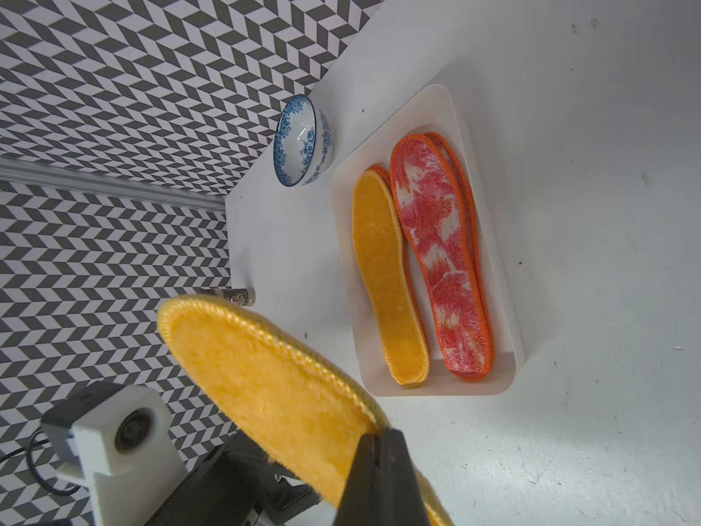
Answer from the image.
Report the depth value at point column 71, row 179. 25.2 in
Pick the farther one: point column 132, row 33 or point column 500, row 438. point column 132, row 33
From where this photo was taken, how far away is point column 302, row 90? 20.8 in
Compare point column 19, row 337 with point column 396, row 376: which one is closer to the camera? point column 396, row 376
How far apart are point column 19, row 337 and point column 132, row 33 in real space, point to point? 20.4 in
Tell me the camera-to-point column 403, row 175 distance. 12.5 in
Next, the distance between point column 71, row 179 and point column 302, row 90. 20.7 in
